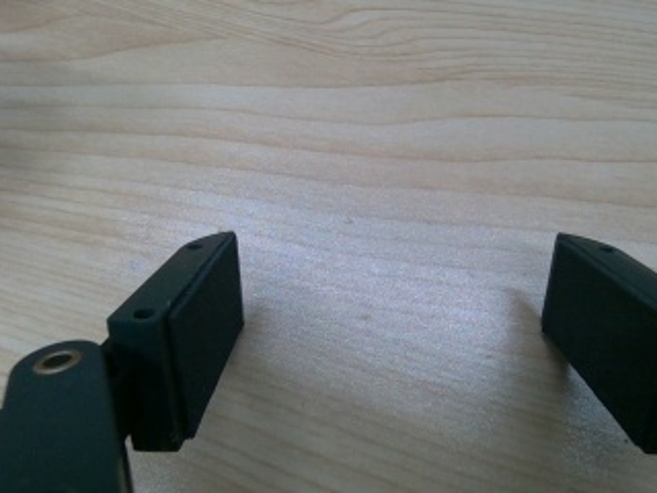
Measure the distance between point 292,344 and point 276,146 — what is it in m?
0.058

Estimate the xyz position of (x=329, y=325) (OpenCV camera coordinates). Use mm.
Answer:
(0, 18, 102)

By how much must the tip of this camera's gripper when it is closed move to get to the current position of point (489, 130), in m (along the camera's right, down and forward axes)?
(0.031, -0.041, 0.016)

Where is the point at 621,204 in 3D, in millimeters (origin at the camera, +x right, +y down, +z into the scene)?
(78, -11, 113)

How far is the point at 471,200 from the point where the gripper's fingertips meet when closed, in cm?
2.9

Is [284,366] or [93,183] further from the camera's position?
[93,183]

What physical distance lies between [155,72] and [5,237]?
0.216 feet

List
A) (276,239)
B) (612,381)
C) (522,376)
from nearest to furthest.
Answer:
1. (612,381)
2. (522,376)
3. (276,239)

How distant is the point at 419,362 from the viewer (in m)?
0.097

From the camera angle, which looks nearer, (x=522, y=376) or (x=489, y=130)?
(x=522, y=376)

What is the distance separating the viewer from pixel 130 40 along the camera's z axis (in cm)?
15.5

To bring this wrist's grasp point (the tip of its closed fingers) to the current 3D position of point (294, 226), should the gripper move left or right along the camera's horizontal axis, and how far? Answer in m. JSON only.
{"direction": "left", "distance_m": 0.024}

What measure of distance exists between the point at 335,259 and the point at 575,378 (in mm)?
60

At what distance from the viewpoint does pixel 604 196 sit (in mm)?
115

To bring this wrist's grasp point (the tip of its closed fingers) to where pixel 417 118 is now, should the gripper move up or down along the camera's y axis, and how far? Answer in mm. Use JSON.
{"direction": "up", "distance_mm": 45}

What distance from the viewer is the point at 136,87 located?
14.4 cm

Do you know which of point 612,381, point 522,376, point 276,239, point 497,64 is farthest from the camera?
point 497,64

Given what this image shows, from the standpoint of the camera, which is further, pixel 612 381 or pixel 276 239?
pixel 276 239

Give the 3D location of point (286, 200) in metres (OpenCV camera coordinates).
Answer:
(-0.011, -0.012, 0.120)

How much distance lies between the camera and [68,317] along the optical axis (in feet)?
0.353

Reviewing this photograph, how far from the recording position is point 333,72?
143 millimetres

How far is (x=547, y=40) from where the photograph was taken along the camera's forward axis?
14.6 centimetres

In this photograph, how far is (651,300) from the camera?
0.062 meters

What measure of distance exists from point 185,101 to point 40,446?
4.53 inches

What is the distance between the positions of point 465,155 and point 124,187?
0.311 feet

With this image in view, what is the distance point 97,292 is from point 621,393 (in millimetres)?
110

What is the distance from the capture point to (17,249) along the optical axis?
0.385ft
